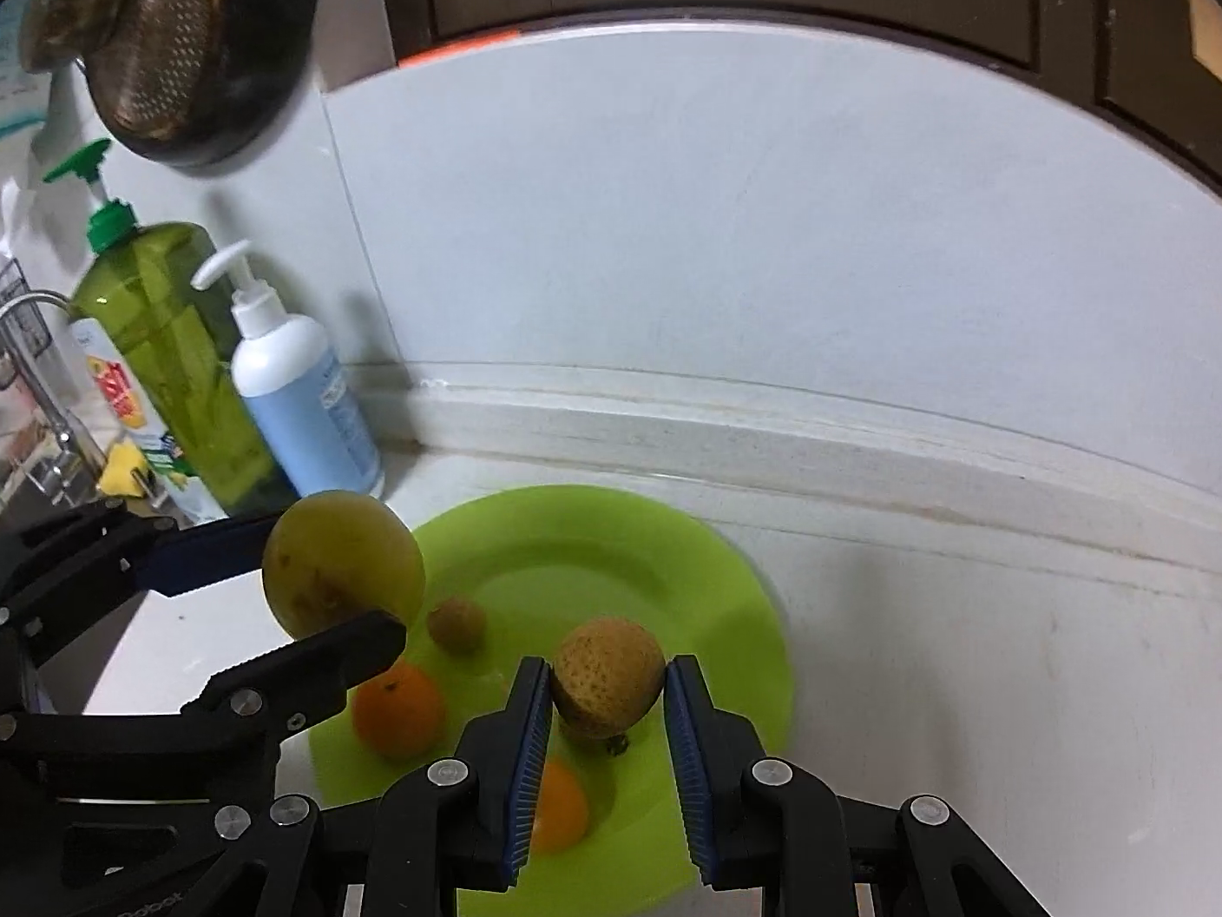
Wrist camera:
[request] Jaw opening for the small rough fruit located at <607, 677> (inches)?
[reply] about 1.0 in
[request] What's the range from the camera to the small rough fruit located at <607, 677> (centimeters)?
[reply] about 11.1 cm
